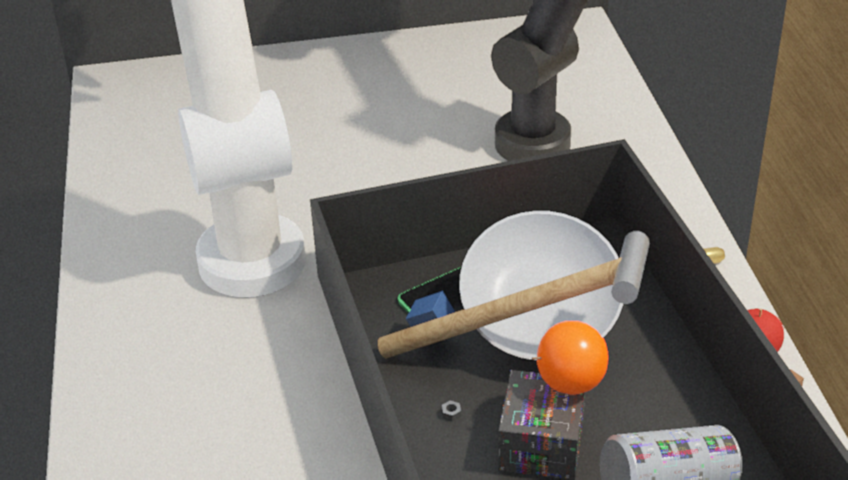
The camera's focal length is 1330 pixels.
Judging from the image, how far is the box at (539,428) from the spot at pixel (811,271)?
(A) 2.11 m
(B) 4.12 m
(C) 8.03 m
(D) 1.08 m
D
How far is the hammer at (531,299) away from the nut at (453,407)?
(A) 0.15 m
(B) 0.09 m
A
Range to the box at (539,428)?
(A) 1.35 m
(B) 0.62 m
A
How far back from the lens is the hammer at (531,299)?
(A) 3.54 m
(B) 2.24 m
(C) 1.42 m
C
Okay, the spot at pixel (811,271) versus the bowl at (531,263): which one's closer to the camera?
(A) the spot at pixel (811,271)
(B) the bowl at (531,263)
B
